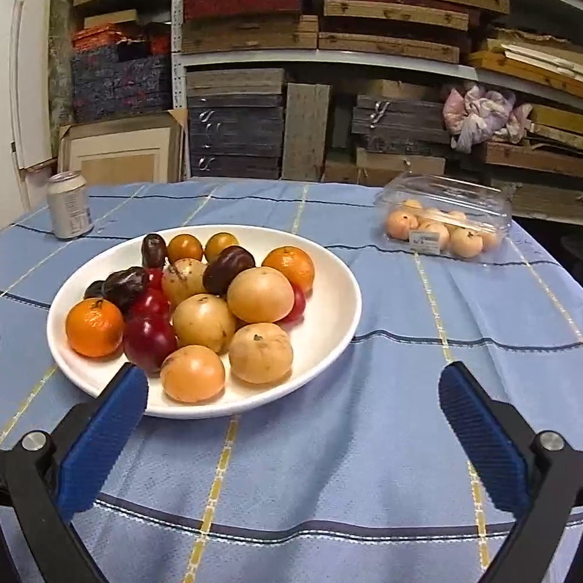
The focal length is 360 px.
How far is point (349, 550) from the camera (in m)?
0.14
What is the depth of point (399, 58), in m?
1.11
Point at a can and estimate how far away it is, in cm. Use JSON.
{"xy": [70, 216], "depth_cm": 43.8}
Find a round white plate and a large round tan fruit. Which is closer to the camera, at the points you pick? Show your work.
Round white plate: at (325, 331), depth ≈ 27.2 cm
Large round tan fruit: at (261, 294), depth ≈ 24.6 cm
Comparison: 24.6 < 27.2
Closer: large round tan fruit
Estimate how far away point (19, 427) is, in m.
0.18
